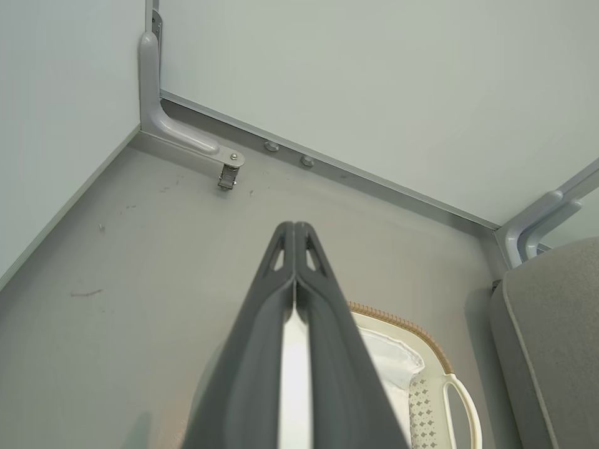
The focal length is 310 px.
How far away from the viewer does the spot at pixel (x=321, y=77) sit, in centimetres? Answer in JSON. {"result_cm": 59.5}
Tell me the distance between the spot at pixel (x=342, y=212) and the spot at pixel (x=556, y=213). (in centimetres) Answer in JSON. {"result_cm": 54.9}
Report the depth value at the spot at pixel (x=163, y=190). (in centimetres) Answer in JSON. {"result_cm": 59.7}
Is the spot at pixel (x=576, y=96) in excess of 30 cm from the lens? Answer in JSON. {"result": true}
